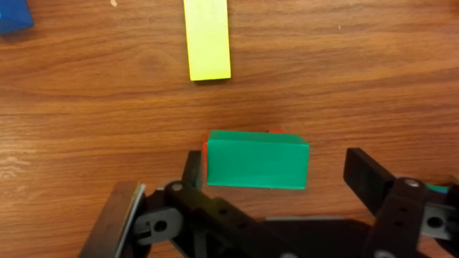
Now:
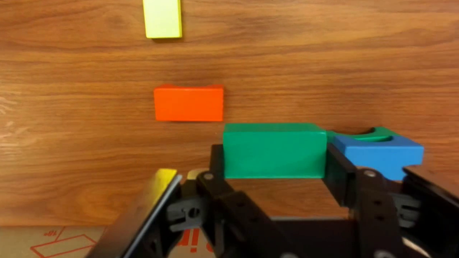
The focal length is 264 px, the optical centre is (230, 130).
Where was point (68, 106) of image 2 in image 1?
[91, 163]
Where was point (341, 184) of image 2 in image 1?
on the gripper
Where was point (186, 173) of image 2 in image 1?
hidden
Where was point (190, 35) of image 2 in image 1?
[239, 74]
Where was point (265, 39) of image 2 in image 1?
[330, 75]
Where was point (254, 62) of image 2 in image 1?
[316, 102]
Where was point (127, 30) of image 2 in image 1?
[164, 73]
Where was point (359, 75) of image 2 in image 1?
[446, 112]
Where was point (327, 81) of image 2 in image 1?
[406, 121]
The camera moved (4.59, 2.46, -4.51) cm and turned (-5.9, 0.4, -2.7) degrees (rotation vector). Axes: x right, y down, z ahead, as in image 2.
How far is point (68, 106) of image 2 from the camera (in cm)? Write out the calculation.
Same point in image 1: (91, 163)
Lens distortion: small
Without the rotation = (91, 163) rotated by (5.9, -0.4, 2.7) degrees = (89, 129)
Disparity in y = 129 - 106 = 23 px
Pixels from centre = 129 - 130 = -1 px
Depth = (focal length * move down - pixels from centre * move ahead) / disparity = (264 * 2.46 - (-1) * (-4.51)) / 23 = (649.44 - 4.51) / 23 = 644.93 / 23 = 28.0 cm
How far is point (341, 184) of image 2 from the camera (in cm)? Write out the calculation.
Same point in image 1: it moves with the camera, so can't triangulate
Depth by eye ~ 13.5 cm
